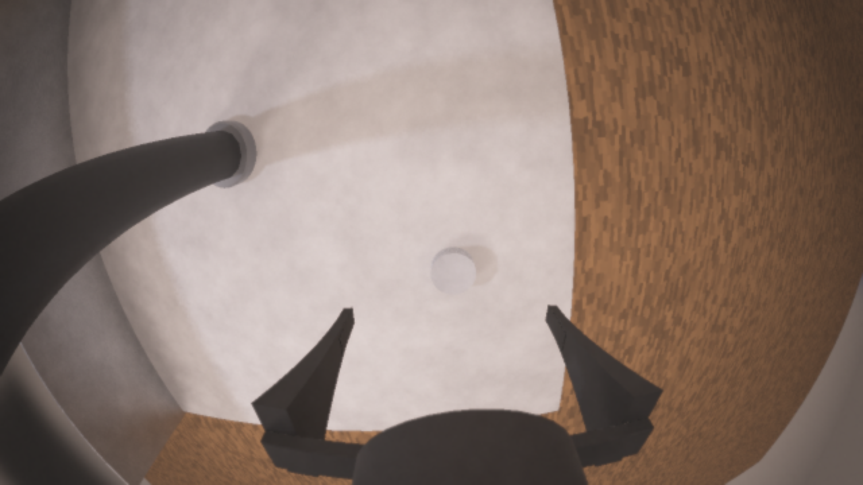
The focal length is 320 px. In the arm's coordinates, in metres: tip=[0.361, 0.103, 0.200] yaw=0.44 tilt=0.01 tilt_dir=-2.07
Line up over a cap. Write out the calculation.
Cap: pixel (453, 271)
Going straight down, the gripper lands at: (442, 206)
Error right in the image: about 0.014 m
Error up in the image: about -0.076 m
Image right, in the arm's axes = (cos(yaw), sin(yaw)) = (cos(0.44), sin(0.44)) = (0.905, 0.426)
Image up, in the arm's axes = (-sin(yaw), cos(yaw)) = (-0.426, 0.905)
Move = error right * image right + error up * image up = 0.014 * (0.905, 0.426) + (-0.076) * (-0.426, 0.905) = (0.045, -0.063) m
New position = tip + move = (0.361, 0.103) + (0.045, -0.063) = (0.406, 0.040) m
Length of the move = sqrt(0.045^2 + (-0.063)^2) = 0.077 m
Lined up before the move (within 0.02 m)? 0.077 >= 0.02, so no
